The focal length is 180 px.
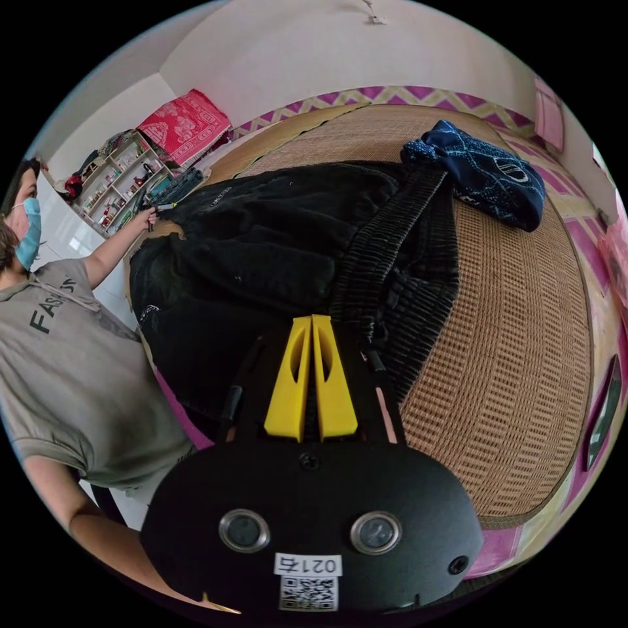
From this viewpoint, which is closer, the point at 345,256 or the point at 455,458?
the point at 455,458

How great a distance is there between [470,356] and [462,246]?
0.626ft

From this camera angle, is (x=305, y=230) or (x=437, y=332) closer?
(x=437, y=332)

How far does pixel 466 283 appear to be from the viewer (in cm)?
22.0

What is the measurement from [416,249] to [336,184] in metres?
0.241

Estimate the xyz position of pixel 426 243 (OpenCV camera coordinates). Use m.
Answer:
(0.170, -0.119, 0.241)

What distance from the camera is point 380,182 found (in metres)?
0.290

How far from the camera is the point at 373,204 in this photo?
0.271 m

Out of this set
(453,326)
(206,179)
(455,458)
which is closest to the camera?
(455,458)

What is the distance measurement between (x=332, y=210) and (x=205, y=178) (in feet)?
4.469

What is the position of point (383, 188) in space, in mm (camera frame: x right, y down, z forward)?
(126, -243, 278)

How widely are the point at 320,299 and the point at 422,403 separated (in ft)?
0.611

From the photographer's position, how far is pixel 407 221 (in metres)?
0.241

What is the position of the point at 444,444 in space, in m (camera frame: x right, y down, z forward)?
(0.152, 0.146, 0.155)

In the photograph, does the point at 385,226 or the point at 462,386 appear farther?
the point at 385,226

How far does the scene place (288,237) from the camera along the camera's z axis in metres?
0.321

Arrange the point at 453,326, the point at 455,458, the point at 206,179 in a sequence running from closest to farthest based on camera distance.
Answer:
the point at 455,458 < the point at 453,326 < the point at 206,179

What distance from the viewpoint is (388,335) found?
0.202 metres

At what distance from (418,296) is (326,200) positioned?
0.268 meters

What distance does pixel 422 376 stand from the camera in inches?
7.82

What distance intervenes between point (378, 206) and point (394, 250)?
10.5 centimetres

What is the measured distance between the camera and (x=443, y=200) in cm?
26.0

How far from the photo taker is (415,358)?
0.628 feet
